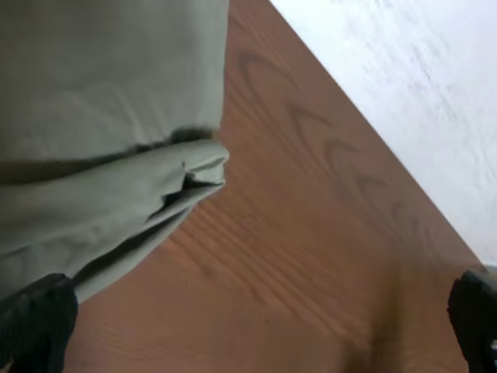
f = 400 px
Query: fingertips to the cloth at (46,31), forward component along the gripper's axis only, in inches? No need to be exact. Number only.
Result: 6
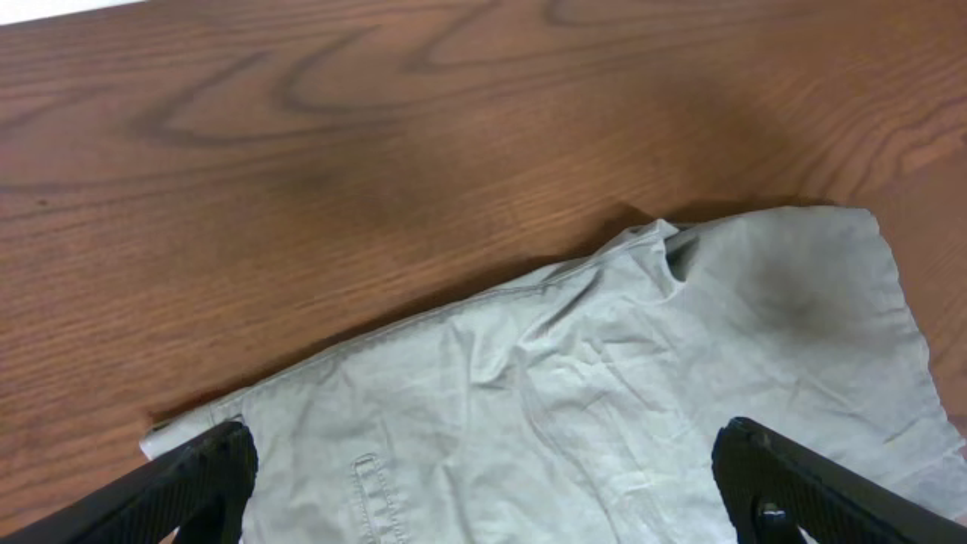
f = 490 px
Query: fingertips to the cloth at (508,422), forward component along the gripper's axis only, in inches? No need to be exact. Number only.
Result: 7
